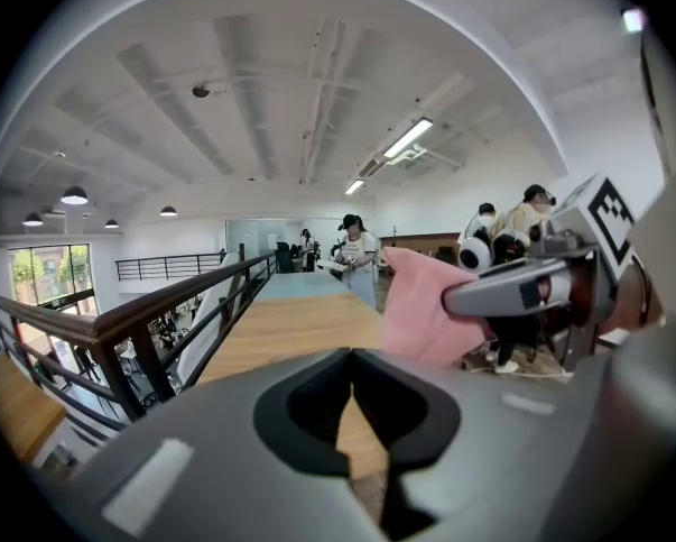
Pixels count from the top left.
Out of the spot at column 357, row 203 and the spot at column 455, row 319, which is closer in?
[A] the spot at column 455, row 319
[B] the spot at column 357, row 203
[A]
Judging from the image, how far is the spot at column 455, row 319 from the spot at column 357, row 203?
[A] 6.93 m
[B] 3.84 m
[A]
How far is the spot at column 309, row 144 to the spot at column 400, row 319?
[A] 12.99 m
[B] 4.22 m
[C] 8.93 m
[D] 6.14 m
[B]
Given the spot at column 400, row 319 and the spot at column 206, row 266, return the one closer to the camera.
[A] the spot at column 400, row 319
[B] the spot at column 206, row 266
[A]
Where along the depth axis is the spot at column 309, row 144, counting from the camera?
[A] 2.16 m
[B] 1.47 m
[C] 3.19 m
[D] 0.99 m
[C]
